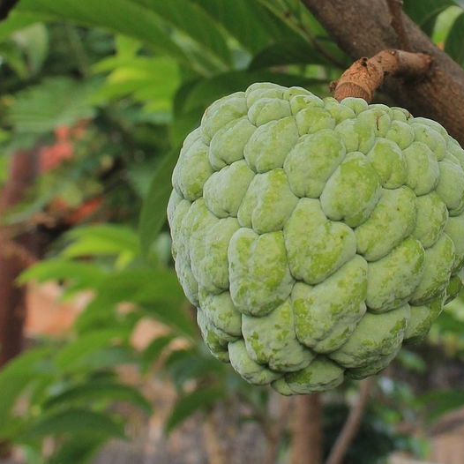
In this image, the depth of the green fruit is roughly 28 centimeters.
The distance of the fruit stem at [377, 71] from the green fruit at [318, 234] is about 6 centimeters.
The vector from the point at [320, 340] to the point at [319, 121] has a length of 6 centimeters.
The fruit stem lies at roughly 32 centimeters from the camera.
